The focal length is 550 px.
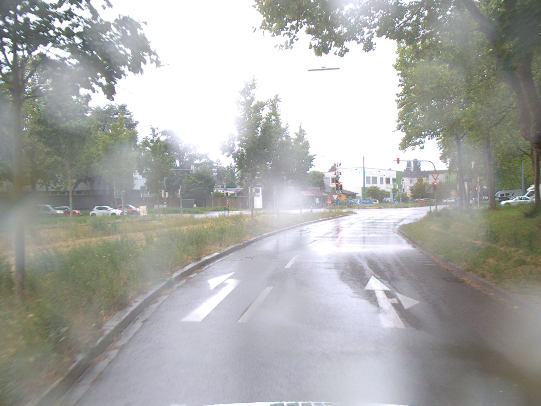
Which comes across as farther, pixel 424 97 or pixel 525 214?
pixel 424 97

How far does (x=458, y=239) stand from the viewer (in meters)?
17.6

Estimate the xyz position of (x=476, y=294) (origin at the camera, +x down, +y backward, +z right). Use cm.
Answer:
(152, -948, 361)

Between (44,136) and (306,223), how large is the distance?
1662 centimetres

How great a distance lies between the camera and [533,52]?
8.54 meters

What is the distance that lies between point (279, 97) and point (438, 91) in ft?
31.8

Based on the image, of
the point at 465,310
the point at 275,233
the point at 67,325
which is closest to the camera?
the point at 67,325

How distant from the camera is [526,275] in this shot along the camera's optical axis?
10.0 meters

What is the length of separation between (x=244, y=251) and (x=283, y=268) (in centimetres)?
422

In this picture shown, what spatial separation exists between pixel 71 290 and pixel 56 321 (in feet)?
7.11

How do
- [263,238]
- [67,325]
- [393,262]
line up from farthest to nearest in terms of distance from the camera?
[263,238] → [393,262] → [67,325]

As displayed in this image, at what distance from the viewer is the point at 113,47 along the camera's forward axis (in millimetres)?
6527

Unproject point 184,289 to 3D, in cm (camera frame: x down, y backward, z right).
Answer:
(147, -983, -153)

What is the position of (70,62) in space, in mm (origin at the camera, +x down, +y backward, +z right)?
(-1706, -6993, -2545)

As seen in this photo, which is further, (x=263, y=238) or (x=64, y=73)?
(x=263, y=238)

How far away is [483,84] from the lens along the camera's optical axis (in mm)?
24965

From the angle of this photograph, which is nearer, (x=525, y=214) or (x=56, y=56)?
(x=56, y=56)

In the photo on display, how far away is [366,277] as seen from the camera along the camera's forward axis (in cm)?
1155

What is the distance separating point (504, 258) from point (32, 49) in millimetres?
10163

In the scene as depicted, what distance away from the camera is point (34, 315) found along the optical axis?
216 inches

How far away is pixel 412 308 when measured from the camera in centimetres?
816

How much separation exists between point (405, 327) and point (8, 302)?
15.9 feet

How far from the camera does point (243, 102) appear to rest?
25905 millimetres
